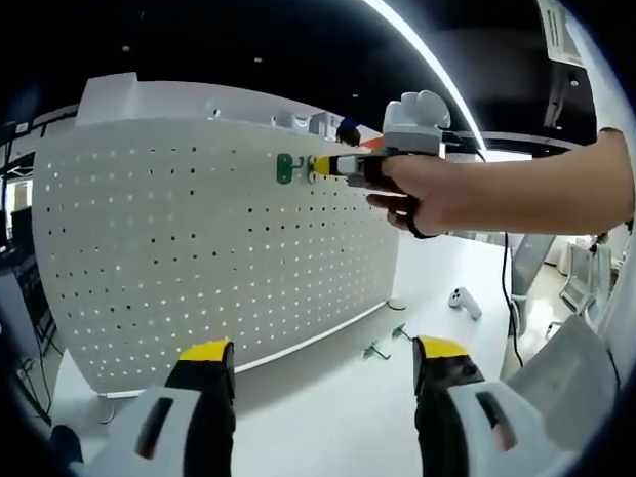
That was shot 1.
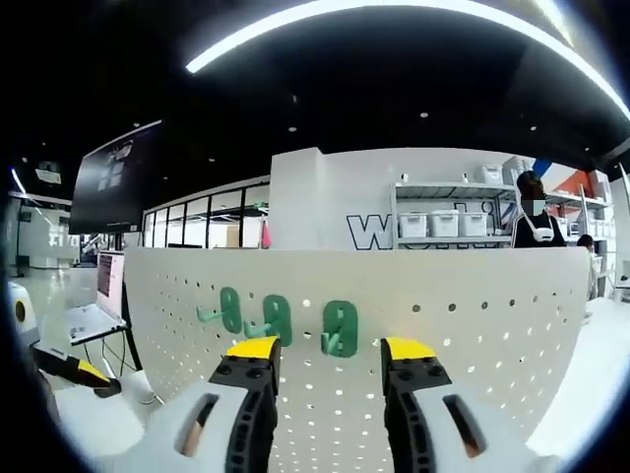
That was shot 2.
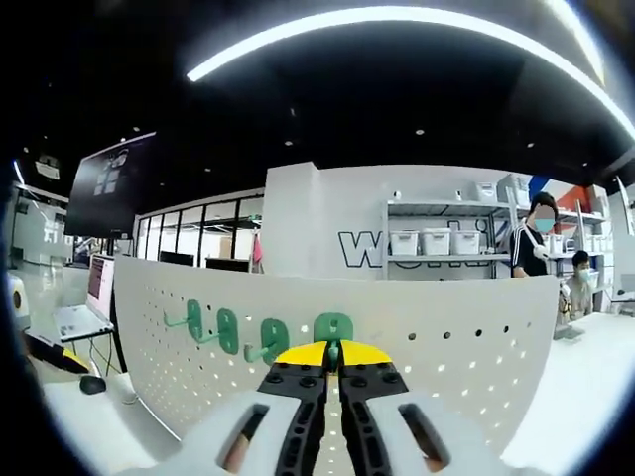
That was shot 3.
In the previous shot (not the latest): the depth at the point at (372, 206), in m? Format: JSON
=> {"estimate_m": 2.606}
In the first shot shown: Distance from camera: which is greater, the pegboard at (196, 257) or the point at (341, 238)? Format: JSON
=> {"estimate": "point at (341, 238)"}
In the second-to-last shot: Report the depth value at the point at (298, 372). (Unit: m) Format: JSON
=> {"estimate_m": 0.149}
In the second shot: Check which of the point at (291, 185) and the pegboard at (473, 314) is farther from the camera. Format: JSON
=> {"estimate": "point at (291, 185)"}
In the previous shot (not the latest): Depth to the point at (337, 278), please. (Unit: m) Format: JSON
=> {"estimate_m": 0.143}
